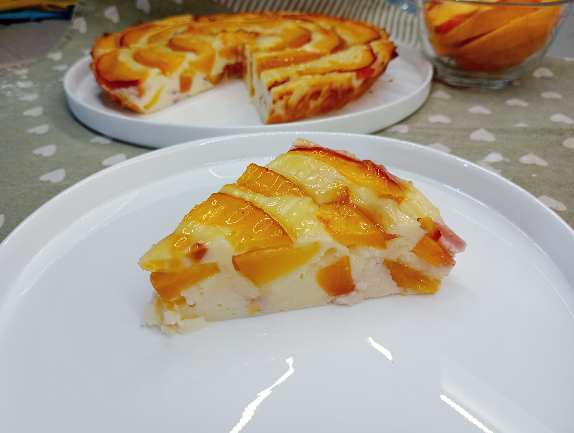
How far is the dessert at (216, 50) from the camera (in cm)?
36.5
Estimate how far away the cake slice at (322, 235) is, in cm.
16.7
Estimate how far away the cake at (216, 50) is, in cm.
36.5
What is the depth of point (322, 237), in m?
0.152
